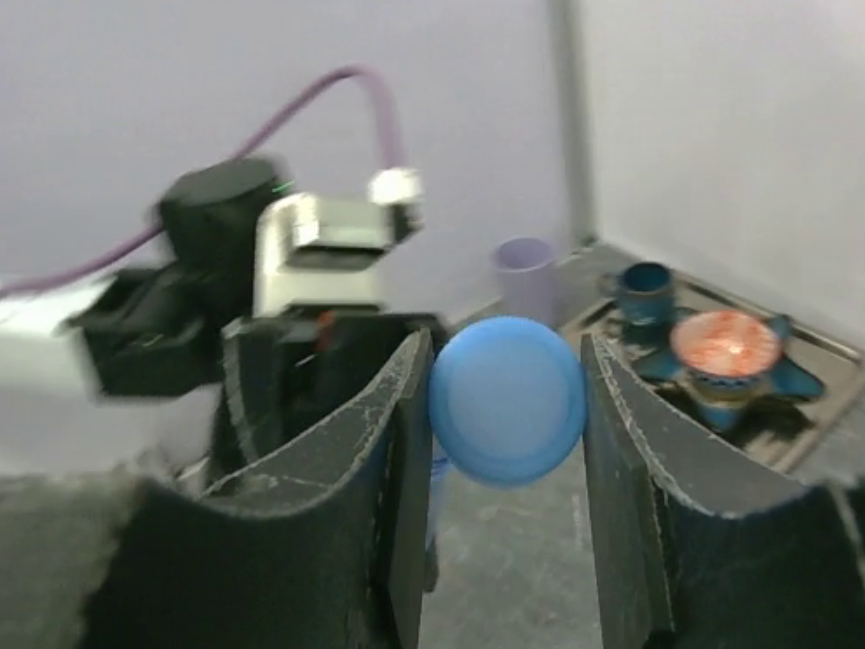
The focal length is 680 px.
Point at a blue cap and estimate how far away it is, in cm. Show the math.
Pixel: (506, 377)
Endpoints: (507, 318), (507, 487)
Span in the image = 487 - 318 = 169 px
True span ≈ 3.3 cm
Depth = focal length · true span / span in the image = 680 · 3.3 / 169 = 13.3 cm
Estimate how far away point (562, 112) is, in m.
1.07
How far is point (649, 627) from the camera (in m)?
0.07
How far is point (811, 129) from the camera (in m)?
0.78
